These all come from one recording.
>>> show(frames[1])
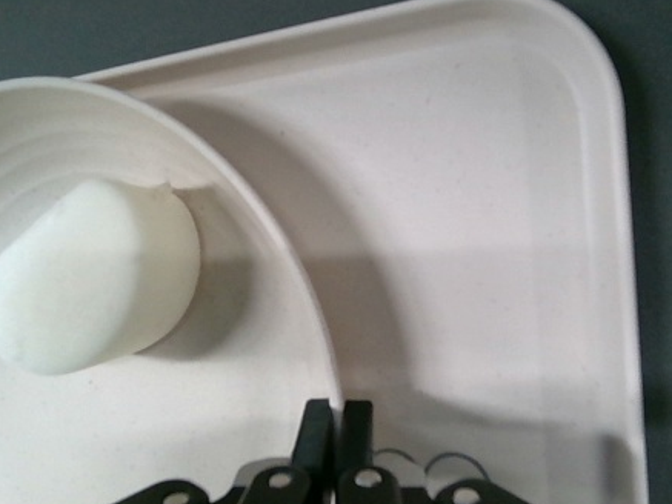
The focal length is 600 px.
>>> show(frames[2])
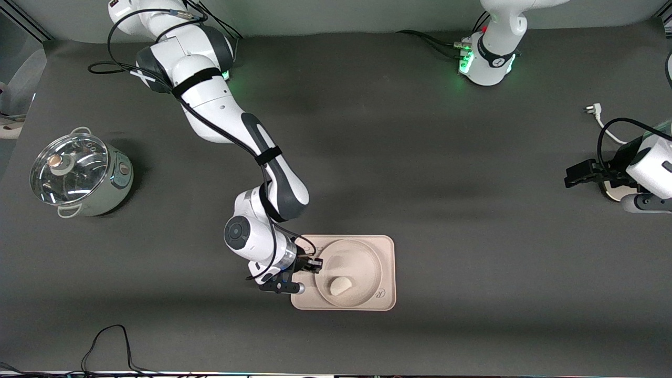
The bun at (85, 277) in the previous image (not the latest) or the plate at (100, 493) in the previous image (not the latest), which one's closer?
The bun.
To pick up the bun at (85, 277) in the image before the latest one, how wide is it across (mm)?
62 millimetres.
